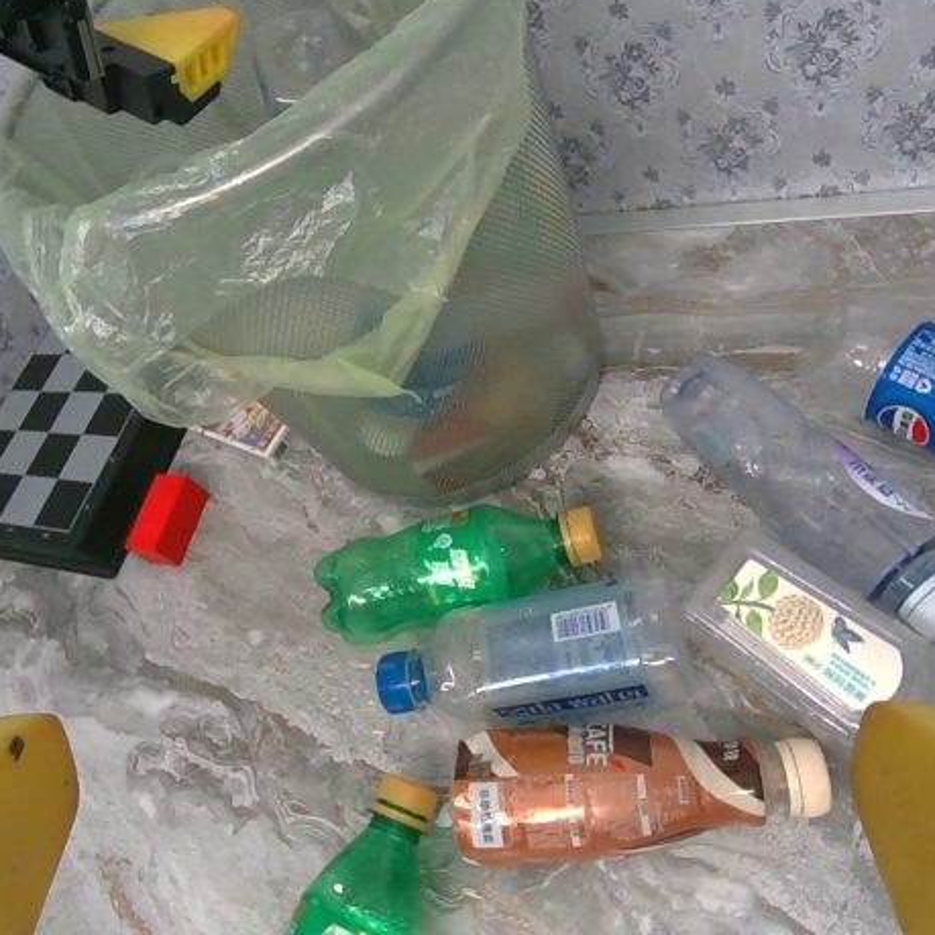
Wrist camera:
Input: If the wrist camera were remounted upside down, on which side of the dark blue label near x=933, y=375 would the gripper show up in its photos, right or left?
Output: right
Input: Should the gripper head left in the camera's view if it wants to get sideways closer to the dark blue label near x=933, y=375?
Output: no
